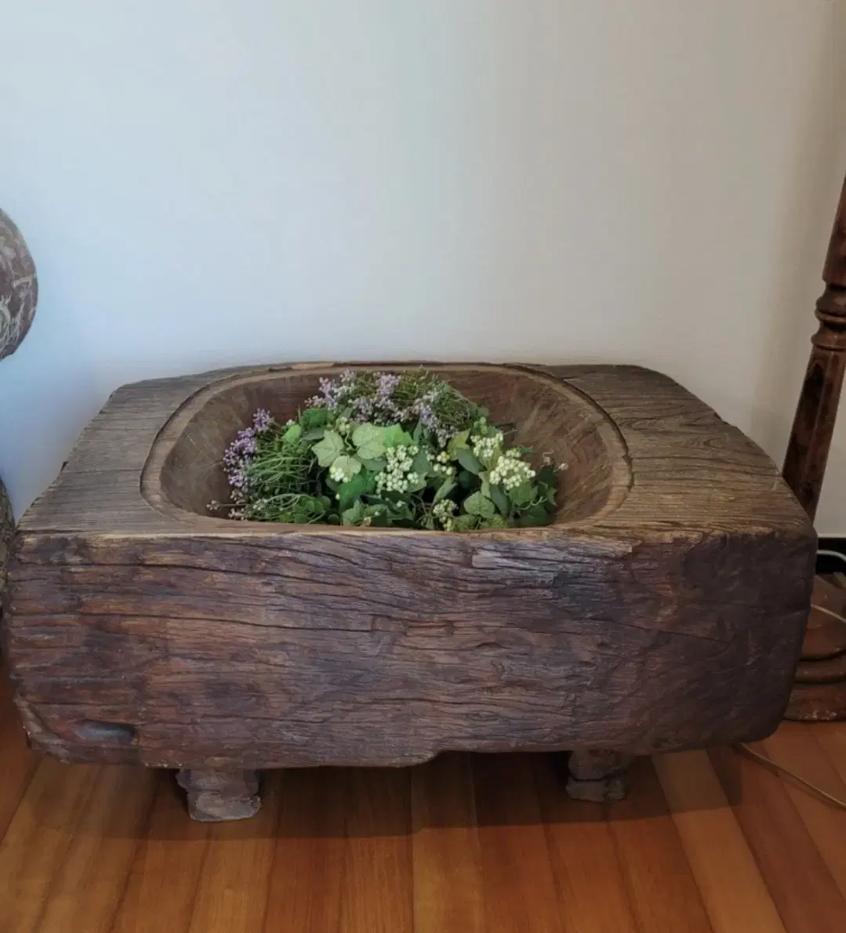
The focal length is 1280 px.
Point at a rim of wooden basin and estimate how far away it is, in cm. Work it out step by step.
Pixel: (290, 386)
Edges: (152, 448), (619, 433)
Size in the image = sqrt((619 - 152)**2 + (448 - 433)**2) = 467 px
Physical size ~ 55.9 cm
Distance = focal length * physical size / size in the image = 1280 * 55.9 / 467 = 153.2 cm
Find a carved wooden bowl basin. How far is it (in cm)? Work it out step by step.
Pixel: (407, 605)
Edges: (9, 617), (810, 578)
Size in the image = sqrt((810 - 9)**2 + (617 - 578)**2) = 802 px
Physical size ~ 83.1 cm
Distance = focal length * physical size / size in the image = 1280 * 83.1 / 802 = 132.6 cm
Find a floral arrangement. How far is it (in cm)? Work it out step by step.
Pixel: (385, 462)
Edges: (223, 456), (556, 467)
Size in the image = sqrt((556 - 223)**2 + (467 - 456)**2) = 333 px
Physical size ~ 39.1 cm
Distance = focal length * physical size / size in the image = 1280 * 39.1 / 333 = 150.3 cm
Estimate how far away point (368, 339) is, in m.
1.710
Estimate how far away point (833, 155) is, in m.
1.597
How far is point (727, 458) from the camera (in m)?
1.407
